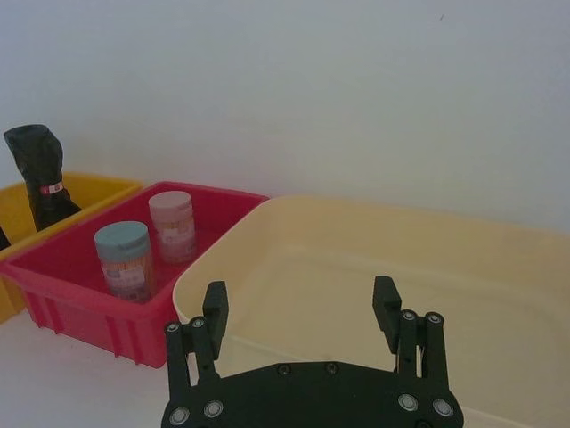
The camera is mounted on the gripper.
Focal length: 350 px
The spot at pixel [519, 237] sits 14.9 inches from the camera.
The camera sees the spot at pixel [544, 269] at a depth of 14.8 inches.
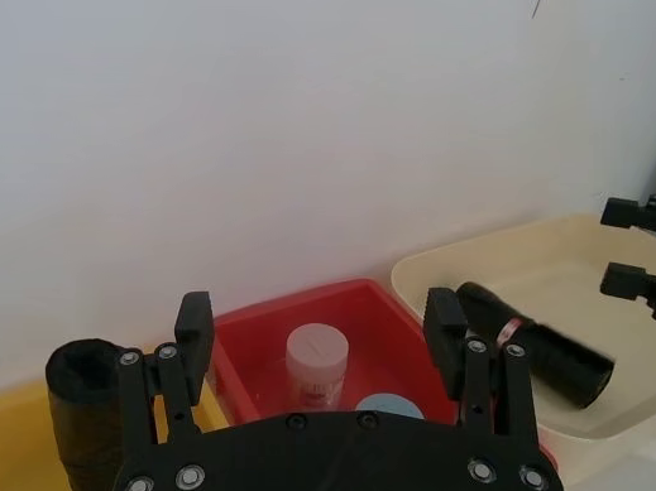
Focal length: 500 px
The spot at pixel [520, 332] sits 18.7 inches from the camera.
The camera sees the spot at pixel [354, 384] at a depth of 19.0 inches.
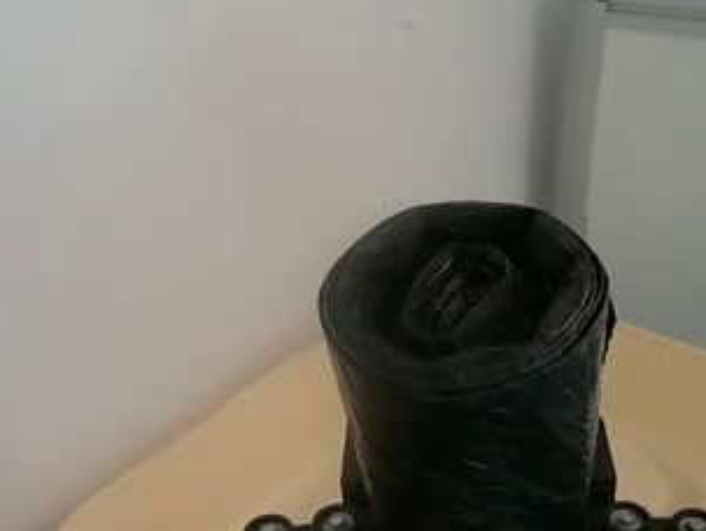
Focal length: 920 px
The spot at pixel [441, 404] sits 5.2 inches from the camera.
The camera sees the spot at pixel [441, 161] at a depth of 28.3 inches.
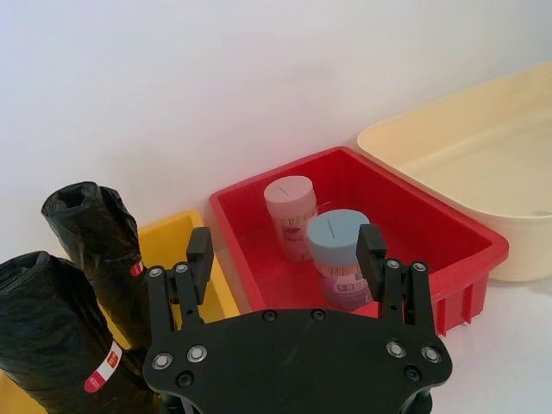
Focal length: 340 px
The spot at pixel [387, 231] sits 14.9 inches from the camera.
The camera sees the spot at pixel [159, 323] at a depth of 5.2 inches.
